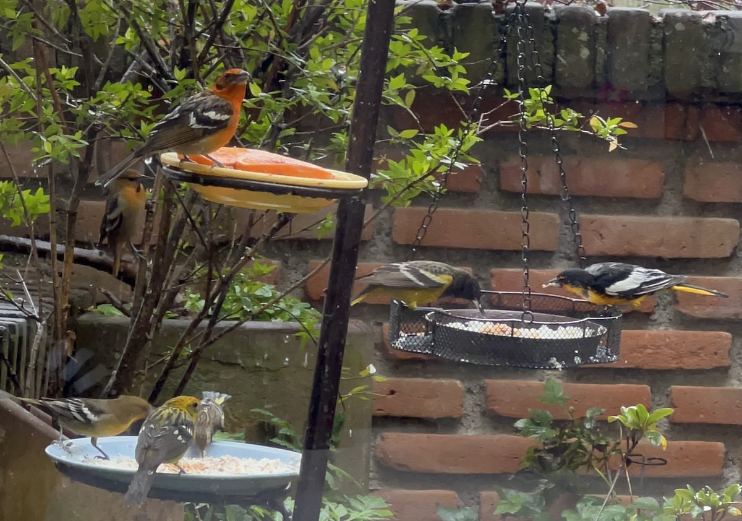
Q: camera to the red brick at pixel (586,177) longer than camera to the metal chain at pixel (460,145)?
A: Yes
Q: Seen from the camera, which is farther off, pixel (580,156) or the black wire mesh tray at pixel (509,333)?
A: Pixel (580,156)
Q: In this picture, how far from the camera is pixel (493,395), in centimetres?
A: 167.5 centimetres
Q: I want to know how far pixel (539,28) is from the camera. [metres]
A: 1.602 metres
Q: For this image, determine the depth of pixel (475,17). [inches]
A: 63.0 inches
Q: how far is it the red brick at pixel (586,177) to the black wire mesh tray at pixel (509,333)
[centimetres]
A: 35.9 centimetres
